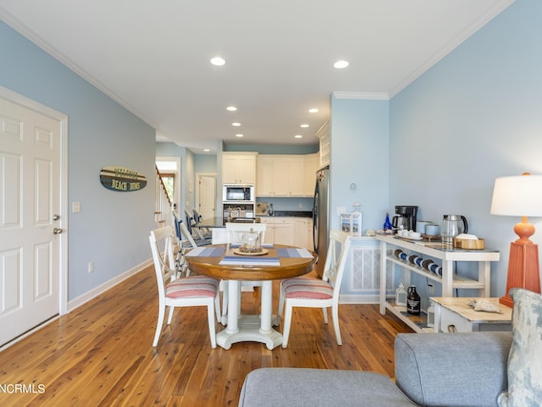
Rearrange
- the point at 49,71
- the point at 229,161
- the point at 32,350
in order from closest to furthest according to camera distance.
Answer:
the point at 32,350, the point at 49,71, the point at 229,161

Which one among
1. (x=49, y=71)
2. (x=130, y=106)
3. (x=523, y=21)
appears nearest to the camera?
(x=523, y=21)

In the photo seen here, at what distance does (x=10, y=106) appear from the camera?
2312 mm

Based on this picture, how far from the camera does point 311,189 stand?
22.2 feet

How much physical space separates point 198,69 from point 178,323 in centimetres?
262

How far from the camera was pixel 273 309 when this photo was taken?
129 inches

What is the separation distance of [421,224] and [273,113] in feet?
9.08

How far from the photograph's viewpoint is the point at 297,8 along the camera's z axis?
2073 mm

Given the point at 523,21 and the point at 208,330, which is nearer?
the point at 523,21

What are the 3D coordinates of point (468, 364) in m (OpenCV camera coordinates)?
(0.74, 0.61, 1.10)

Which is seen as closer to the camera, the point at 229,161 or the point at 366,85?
the point at 366,85

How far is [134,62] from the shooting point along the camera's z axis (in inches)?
114

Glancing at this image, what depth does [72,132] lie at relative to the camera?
3.09m

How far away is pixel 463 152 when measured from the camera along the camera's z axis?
244cm

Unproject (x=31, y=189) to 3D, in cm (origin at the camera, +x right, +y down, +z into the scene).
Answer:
(-213, -13, 252)

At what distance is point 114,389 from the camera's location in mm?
1818

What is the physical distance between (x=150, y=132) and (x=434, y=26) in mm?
4606

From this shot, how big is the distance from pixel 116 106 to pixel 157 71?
4.41 feet

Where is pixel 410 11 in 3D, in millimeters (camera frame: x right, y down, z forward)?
(1013, -1397, 2119)

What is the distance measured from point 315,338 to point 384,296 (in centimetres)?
109

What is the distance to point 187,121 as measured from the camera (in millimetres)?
5086

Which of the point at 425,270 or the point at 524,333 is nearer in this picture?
the point at 524,333

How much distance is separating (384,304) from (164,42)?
11.2ft
